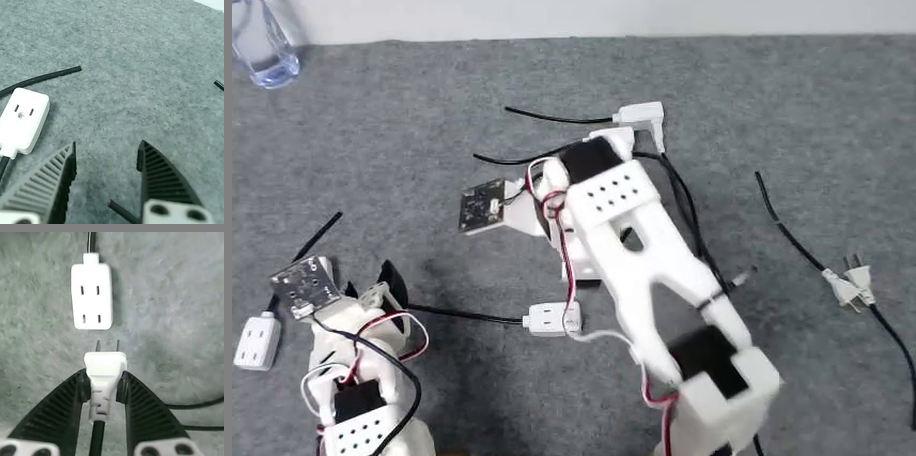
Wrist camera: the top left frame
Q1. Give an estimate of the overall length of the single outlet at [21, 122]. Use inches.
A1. 1.9 in

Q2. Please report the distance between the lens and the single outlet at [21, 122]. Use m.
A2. 0.159 m

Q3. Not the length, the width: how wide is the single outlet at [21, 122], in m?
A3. 0.031 m

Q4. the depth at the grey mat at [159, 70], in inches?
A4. 9.5 in

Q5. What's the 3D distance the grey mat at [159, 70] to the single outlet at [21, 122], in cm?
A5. 16.2 cm

